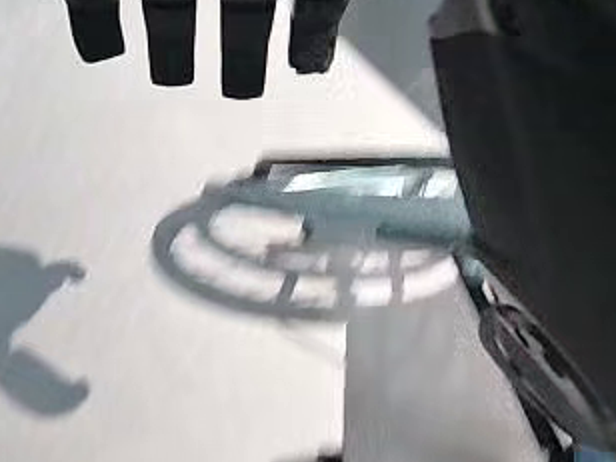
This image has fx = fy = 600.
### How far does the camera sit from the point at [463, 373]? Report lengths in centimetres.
Relative to the camera, the point at [463, 373] sits at a depth of 93.7 centimetres.

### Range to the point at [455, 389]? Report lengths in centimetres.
The range from the camera to the point at [455, 389] is 92.4 centimetres.

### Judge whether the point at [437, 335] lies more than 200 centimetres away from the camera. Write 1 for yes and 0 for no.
0

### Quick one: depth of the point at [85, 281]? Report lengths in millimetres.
From the viewpoint of this photo, the point at [85, 281] is 605 millimetres away.

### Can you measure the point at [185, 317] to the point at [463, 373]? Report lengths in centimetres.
distance from the point at [185, 317] to the point at [463, 373] is roughly 45.4 centimetres

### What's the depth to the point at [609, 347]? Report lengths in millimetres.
The point at [609, 347] lies at roughly 78 millimetres from the camera.

